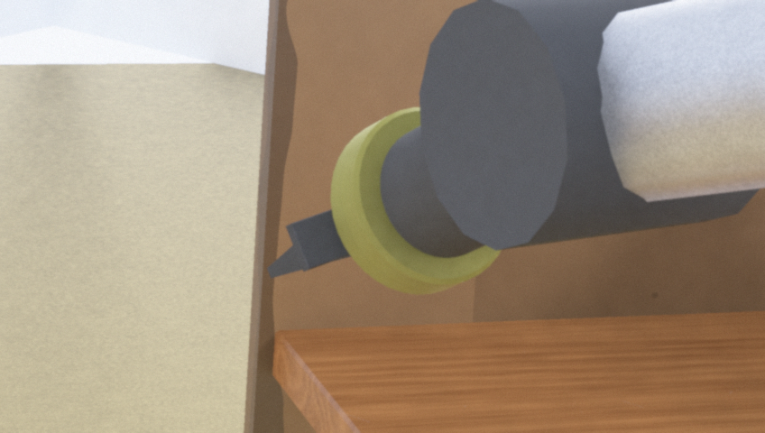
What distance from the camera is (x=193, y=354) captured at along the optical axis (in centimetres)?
382.3

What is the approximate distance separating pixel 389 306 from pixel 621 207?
0.543 metres

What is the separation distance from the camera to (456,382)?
1480 millimetres

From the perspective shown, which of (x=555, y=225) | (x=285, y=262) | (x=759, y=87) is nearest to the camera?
(x=759, y=87)

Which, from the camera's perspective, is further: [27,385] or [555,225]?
[27,385]

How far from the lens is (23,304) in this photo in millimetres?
3984

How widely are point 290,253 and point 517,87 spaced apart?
26.5 cm

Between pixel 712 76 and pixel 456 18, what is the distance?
0.441ft

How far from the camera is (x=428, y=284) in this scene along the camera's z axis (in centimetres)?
116.8

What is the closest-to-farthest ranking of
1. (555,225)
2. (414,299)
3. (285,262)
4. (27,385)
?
1. (555,225)
2. (285,262)
3. (414,299)
4. (27,385)

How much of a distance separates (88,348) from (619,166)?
2865 millimetres

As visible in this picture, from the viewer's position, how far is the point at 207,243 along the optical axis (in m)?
4.346

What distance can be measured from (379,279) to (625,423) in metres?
0.306

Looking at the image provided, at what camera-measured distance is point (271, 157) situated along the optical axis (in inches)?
59.38

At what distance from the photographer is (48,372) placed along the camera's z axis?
3713 mm

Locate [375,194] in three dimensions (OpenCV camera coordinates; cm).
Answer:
(-0.3, -1.0, 116.1)

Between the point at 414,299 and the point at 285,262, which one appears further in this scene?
the point at 414,299

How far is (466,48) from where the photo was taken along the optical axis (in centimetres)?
104.1

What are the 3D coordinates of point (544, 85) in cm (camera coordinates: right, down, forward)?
(6.2, -5.0, 100.1)

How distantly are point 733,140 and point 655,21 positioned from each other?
0.221 ft

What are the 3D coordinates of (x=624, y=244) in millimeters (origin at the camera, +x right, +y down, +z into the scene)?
(149, 17, 1597)

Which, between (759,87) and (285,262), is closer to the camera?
(759,87)

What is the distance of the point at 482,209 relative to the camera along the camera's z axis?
3.425 feet
